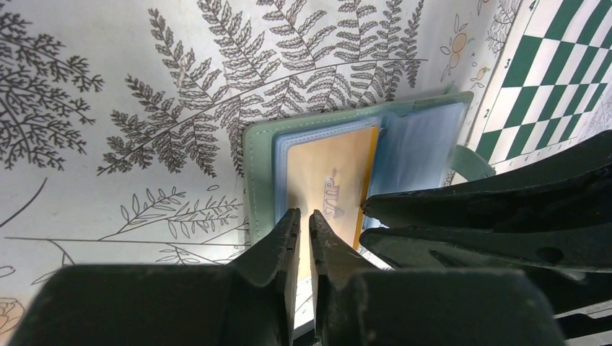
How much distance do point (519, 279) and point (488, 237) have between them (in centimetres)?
11.9

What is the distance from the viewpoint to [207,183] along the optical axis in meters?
0.127

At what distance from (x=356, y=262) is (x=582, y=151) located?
0.135 metres

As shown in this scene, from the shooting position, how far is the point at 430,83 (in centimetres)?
18.2

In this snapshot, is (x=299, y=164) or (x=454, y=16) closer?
(x=299, y=164)

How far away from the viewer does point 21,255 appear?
99 millimetres

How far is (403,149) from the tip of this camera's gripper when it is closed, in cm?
7.1

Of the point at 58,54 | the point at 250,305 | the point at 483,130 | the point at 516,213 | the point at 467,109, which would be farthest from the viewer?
the point at 483,130

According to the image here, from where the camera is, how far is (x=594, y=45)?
1.007ft

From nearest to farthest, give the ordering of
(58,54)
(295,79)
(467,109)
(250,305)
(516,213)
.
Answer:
(250,305)
(58,54)
(295,79)
(516,213)
(467,109)

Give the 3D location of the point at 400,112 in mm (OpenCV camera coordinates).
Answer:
(50, -35, 168)

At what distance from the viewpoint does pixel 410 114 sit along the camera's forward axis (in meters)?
0.169

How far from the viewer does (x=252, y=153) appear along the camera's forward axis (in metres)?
0.130

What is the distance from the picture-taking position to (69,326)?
30mm

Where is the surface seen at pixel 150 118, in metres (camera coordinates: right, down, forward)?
(-0.052, -0.019, 0.103)

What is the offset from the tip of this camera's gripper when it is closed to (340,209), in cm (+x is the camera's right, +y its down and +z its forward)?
(2.0, 0.0, 2.3)

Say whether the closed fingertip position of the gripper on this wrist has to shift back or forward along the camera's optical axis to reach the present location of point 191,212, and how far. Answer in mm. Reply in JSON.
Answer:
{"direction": "back", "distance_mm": 21}

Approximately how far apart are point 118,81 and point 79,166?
0.098 ft

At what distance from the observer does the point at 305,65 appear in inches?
5.03

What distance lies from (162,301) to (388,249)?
0.459 feet

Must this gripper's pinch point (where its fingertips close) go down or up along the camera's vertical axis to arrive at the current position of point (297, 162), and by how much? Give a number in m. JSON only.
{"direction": "up", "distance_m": 0.025}

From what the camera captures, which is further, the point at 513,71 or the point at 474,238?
the point at 513,71

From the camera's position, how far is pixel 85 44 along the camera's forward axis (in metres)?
0.084

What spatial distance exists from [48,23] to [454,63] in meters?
0.191

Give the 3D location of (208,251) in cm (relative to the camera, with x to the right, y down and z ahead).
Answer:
(-4.6, 3.5, 14.3)

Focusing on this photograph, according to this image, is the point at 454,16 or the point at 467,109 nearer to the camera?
the point at 454,16

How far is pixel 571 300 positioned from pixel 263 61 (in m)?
0.156
